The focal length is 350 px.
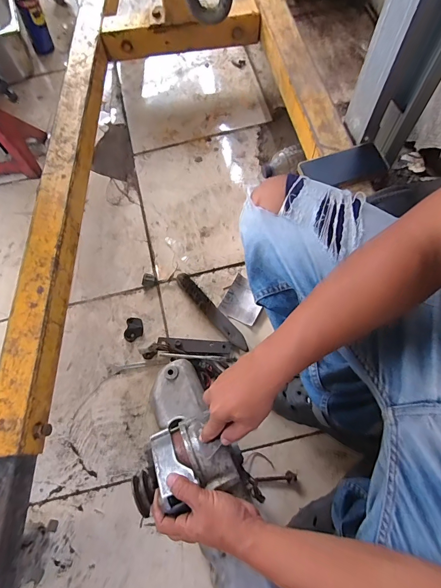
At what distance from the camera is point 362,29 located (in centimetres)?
112.2

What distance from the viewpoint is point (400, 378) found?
398 millimetres

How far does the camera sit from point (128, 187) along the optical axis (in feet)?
3.145

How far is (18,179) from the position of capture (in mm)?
987

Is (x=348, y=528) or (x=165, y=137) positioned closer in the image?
(x=348, y=528)

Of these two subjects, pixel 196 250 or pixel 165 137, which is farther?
pixel 165 137

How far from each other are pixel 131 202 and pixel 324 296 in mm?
718

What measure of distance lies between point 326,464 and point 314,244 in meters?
0.455

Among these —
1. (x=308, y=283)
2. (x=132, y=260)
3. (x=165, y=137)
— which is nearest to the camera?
(x=308, y=283)

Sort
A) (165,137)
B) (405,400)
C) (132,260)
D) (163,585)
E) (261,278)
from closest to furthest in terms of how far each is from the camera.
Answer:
(405,400)
(261,278)
(163,585)
(132,260)
(165,137)

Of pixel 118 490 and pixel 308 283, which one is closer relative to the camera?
pixel 308 283

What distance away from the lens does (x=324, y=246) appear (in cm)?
43.6

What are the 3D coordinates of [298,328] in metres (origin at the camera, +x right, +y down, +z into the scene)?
(0.081, 0.037, 0.367)

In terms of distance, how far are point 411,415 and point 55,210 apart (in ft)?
2.333

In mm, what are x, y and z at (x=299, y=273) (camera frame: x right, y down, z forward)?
(100, -25, 452)

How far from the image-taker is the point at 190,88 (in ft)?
3.522

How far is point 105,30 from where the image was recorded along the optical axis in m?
0.933

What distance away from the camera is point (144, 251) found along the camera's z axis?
0.861 m

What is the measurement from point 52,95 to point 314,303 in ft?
3.939

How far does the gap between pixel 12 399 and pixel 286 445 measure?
1.665 feet

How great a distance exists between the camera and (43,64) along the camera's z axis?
1173mm

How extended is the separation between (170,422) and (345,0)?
1.403 meters

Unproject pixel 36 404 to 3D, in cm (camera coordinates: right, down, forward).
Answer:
(-31.3, 18.9, 57.5)
